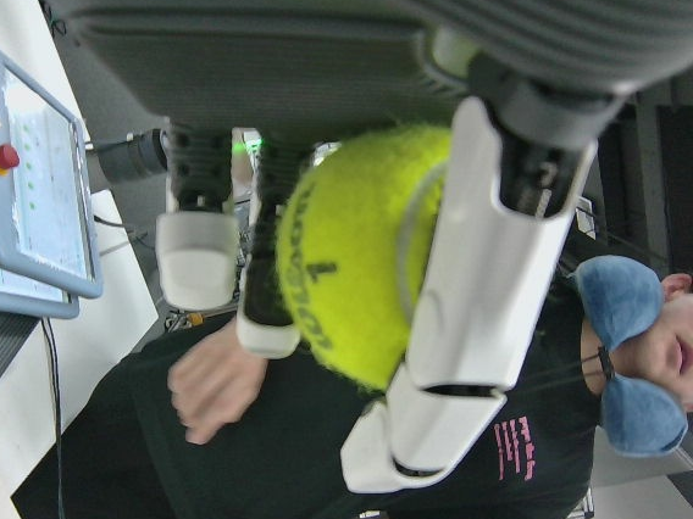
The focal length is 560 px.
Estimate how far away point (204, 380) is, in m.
0.67
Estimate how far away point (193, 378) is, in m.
0.67
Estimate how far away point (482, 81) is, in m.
0.07
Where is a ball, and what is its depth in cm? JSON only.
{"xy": [364, 261], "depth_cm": 9.9}
